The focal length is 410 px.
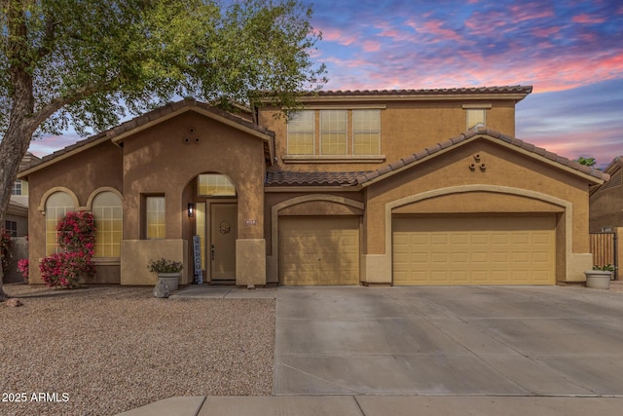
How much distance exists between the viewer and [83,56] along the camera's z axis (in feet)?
35.2

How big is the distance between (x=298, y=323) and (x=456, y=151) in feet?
27.5

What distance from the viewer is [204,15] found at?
1115cm

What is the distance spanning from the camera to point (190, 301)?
10891mm

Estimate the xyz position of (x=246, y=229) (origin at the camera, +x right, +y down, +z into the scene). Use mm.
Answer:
(-2092, 692, 13234)

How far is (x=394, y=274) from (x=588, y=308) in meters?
5.42

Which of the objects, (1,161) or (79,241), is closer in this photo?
(1,161)

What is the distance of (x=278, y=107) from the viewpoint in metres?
15.9

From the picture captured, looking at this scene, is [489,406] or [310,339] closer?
[489,406]

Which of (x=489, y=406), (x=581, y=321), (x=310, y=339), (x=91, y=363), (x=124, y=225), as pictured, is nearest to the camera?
(x=489, y=406)

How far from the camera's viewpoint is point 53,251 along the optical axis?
46.1 feet

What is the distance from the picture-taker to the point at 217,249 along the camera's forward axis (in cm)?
1487

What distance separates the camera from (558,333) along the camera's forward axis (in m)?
7.83

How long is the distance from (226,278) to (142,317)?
587 centimetres

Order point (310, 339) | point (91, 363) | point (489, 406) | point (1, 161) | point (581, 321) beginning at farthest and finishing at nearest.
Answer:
point (1, 161) → point (581, 321) → point (310, 339) → point (91, 363) → point (489, 406)

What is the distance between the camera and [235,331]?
780cm

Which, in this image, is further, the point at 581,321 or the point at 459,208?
the point at 459,208

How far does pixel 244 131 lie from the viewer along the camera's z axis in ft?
43.0

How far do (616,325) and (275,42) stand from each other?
434 inches

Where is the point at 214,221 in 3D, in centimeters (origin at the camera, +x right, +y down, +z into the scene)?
(-353, 50, 1493)

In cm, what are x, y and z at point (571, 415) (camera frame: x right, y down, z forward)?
(288, 229, 452)

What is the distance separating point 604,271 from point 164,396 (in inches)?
542

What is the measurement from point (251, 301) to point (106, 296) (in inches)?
166
